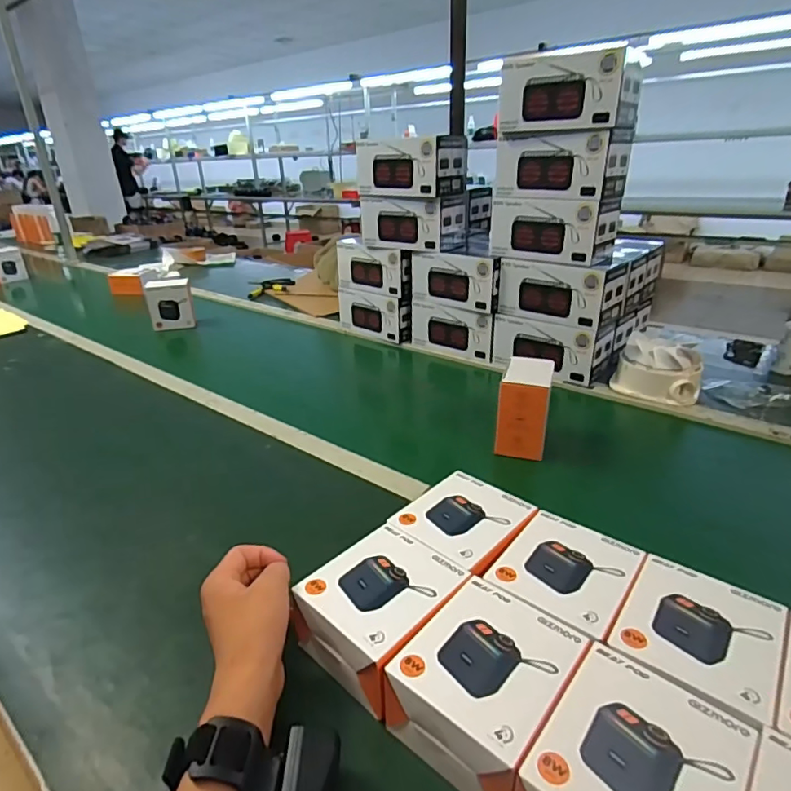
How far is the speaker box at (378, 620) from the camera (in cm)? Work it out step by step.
Edges: (418, 541), (333, 678)
Actual size ≈ 13.4 cm
Apparent size = √((418 - 333)² + (678 - 541)²) = 161 px
Focal length ≈ 510 px
Depth = focal length · actual size / apparent size = 510 · 13.4 / 161 = 42.4 cm
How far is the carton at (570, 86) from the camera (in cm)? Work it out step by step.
Edges: (499, 93), (642, 85)
Actual size ≈ 22.6 cm
Apparent size = √((642 - 499)² + (93 - 85)²) = 143 px
Depth = focal length · actual size / apparent size = 510 · 22.6 / 143 = 80.6 cm
